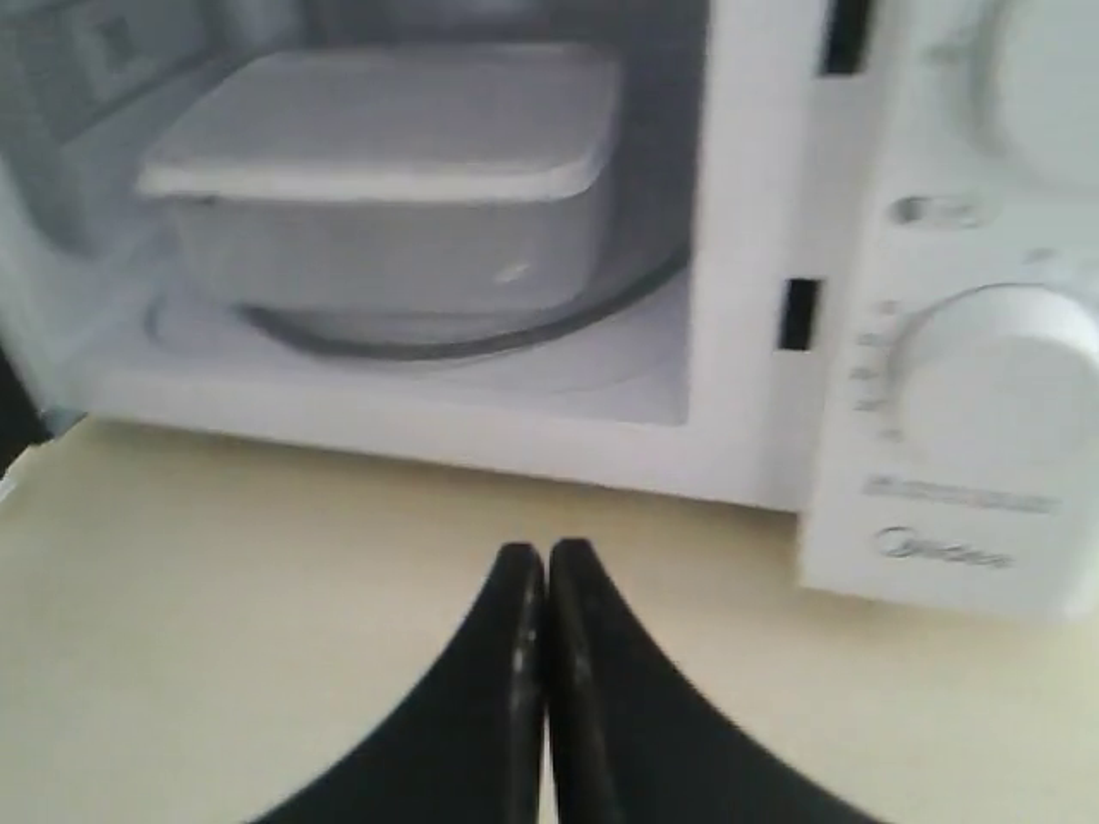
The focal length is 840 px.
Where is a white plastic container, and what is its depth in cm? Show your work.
Location: (387, 148)
Edges: (166, 201), (613, 186)
Span in the image = √((613 − 166)² + (201 − 186)²) = 447 px
Real span ≈ 17.2 cm
Distance = focal length × real span / span in the image = 840 × 17.2 / 447 = 32.3 cm
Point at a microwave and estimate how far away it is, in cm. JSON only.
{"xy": [962, 498], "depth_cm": 23.1}
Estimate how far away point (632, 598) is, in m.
0.304
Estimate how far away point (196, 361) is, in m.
0.364
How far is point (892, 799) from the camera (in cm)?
23.8
